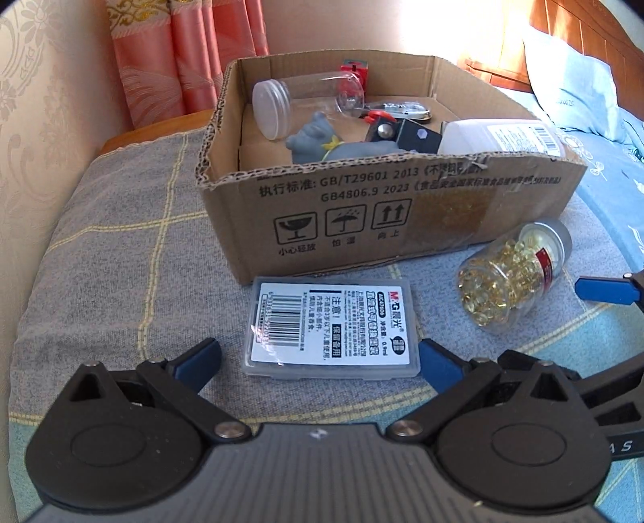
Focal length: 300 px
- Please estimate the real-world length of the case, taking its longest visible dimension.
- 8.6 cm
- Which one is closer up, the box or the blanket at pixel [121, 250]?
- the box
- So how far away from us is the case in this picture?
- 14.7 cm
